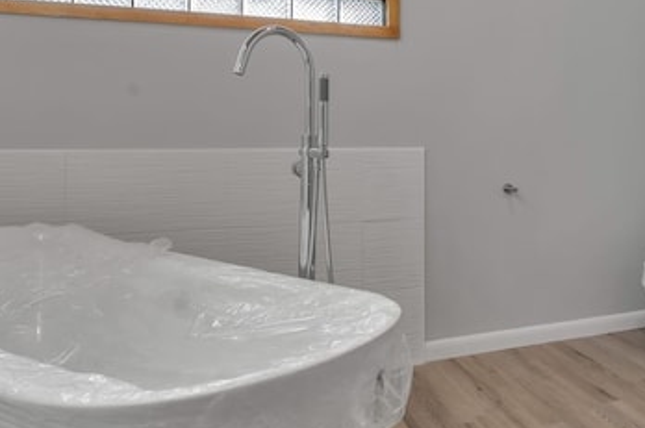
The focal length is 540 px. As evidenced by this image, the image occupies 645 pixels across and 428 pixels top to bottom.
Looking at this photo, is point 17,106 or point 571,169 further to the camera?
point 571,169

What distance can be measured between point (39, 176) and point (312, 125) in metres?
1.02

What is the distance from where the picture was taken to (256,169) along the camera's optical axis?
2118 millimetres

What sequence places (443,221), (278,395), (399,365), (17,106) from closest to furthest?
(278,395)
(399,365)
(17,106)
(443,221)

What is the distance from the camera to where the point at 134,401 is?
29.9 inches

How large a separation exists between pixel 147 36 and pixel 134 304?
0.99 metres

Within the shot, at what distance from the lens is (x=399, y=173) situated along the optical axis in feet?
7.32

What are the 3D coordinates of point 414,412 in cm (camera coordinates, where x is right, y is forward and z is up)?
(34, 198, -69)

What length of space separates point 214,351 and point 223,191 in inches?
30.4

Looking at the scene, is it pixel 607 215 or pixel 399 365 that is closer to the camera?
pixel 399 365

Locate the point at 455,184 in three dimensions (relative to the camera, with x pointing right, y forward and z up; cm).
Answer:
(58, 231, 13)

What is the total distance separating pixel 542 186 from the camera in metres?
2.41

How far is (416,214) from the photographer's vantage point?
7.43 ft

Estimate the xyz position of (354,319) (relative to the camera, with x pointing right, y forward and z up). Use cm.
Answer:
(8, 118, -22)

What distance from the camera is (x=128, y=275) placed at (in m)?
1.61

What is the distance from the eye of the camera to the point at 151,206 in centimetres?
205

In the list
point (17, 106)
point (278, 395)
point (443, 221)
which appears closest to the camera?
point (278, 395)

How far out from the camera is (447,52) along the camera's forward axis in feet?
7.31

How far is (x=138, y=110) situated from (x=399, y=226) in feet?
3.61

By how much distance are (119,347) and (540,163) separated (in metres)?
1.84

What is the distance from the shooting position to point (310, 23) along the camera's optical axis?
208 centimetres

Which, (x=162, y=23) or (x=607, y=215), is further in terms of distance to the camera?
(x=607, y=215)

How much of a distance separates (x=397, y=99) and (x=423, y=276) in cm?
76
